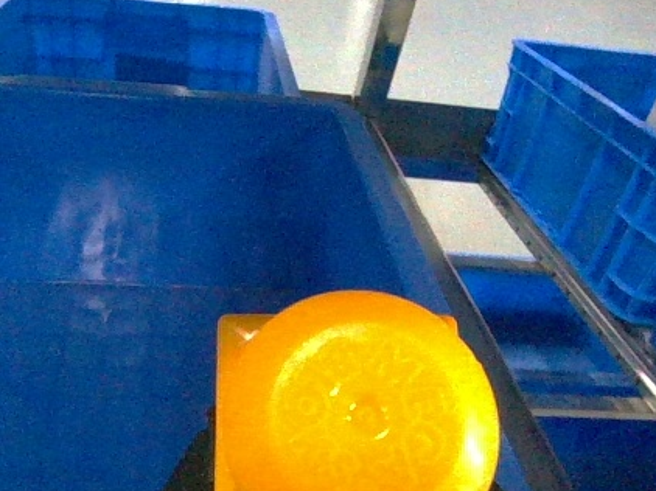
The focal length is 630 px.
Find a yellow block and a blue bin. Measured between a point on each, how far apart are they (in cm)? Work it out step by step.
Yellow block: pixel (359, 424), depth: about 6.4 cm
Blue bin: pixel (34, 33), depth: about 79.4 cm
Gap across the image: about 47.6 cm
Depth gap = 79.4 - 6.4 = 73.0 cm
Distance = sqrt(gap across the image^2 + depth gap^2) = sqrt(47.6^2 + 73.0^2) = 87.1 cm
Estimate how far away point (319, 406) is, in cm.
6.5
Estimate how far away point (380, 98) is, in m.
0.844
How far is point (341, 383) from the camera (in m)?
0.066
